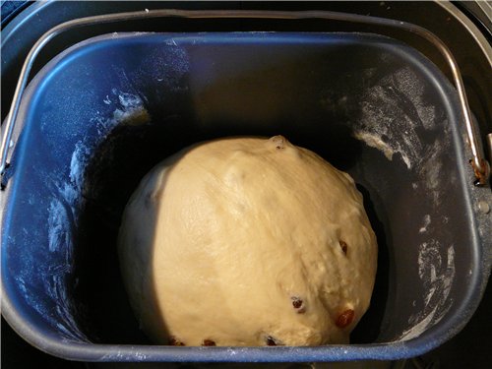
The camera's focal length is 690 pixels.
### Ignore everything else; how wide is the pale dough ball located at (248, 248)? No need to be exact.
0.13 meters

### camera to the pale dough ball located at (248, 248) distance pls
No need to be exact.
0.34 meters

